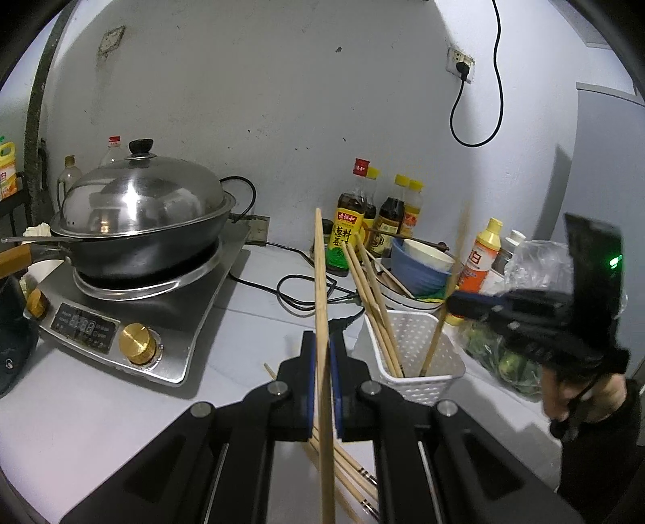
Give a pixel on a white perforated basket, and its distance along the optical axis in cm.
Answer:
(411,331), 29.1 cm

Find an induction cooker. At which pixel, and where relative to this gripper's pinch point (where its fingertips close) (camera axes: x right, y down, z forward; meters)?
[169,305], offset (-0.184, 0.002, 0.132)

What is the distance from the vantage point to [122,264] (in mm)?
221

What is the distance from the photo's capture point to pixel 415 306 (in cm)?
44.1

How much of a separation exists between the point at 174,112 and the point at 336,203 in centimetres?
49.3

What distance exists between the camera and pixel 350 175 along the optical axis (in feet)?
1.886

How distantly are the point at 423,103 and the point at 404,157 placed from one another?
0.165 metres

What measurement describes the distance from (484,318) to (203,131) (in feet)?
2.120

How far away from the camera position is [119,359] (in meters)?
0.189

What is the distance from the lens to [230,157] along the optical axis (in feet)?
1.716

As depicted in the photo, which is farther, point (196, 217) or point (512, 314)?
point (196, 217)

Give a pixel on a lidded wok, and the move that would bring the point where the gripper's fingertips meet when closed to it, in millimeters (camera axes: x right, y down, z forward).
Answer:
(140, 218), offset (-209, -102, 99)

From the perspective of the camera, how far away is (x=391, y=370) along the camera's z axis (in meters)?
0.258

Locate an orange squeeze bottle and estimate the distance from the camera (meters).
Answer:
(479, 261), 0.400 meters

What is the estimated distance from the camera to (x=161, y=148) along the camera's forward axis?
18.80 inches

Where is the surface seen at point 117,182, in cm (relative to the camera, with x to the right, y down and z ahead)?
(-25.3, -11.7, 21.7)

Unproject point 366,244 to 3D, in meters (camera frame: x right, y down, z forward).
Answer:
(0.116, -0.075, 0.599)

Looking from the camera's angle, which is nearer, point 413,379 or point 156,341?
point 413,379

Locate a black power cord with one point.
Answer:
[298, 290]

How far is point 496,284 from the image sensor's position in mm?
392

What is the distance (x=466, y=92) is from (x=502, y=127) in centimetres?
16.5
